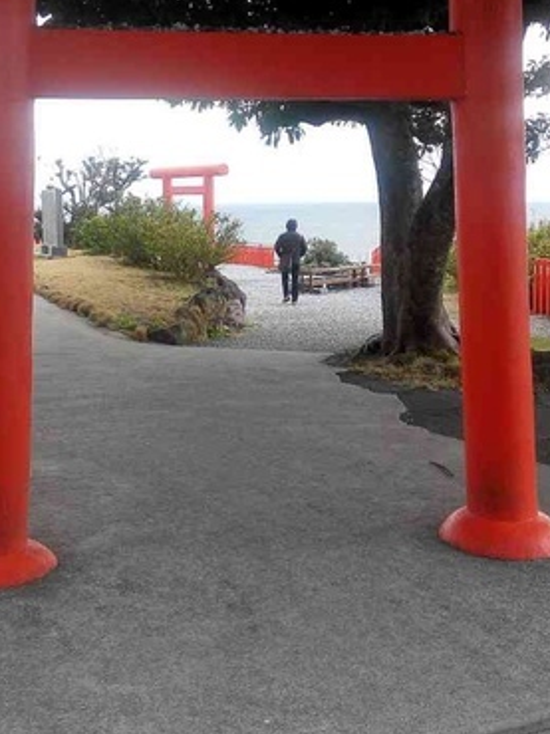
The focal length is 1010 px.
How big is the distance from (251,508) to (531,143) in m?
8.04

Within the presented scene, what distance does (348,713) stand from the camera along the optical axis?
11.5 ft

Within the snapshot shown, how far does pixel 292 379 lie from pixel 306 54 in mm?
5562

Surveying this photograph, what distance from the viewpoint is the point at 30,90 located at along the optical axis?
14.4 ft

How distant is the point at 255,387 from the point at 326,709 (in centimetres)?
597

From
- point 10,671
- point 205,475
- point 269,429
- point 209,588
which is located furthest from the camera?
point 269,429

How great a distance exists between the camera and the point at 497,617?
4329 millimetres

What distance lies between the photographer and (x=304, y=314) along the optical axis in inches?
676

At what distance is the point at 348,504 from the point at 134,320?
763 cm

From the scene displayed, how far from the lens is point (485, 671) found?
3845 mm

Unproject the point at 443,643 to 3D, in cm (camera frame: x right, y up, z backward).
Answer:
(67, -109, -407)

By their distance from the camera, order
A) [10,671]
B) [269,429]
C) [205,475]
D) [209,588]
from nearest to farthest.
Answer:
1. [10,671]
2. [209,588]
3. [205,475]
4. [269,429]

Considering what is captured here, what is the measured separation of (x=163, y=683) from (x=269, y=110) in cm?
849

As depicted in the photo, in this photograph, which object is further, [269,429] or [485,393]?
[269,429]

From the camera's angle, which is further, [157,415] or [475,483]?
[157,415]

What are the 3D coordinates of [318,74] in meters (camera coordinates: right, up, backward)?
(0.20, 1.37, -4.63)

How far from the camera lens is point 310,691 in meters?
3.66

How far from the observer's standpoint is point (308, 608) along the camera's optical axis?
439 centimetres

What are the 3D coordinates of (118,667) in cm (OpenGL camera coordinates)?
(-58, -111, -380)

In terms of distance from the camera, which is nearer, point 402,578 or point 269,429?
point 402,578

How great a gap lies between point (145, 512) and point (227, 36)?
2.64m

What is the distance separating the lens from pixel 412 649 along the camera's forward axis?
13.1 feet

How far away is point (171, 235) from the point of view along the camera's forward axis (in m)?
17.9
